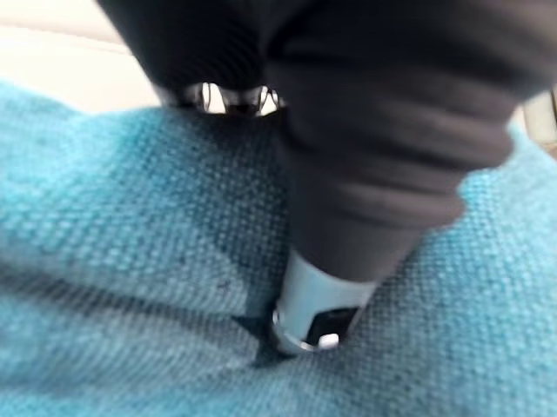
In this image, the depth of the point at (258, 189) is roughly 8.8 cm.
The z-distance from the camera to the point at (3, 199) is 6.8 cm.
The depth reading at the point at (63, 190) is 7.4 cm.
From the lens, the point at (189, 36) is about 6.8 cm away.
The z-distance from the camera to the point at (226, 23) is 6.4 cm.
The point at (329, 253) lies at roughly 6.8 cm from the camera.
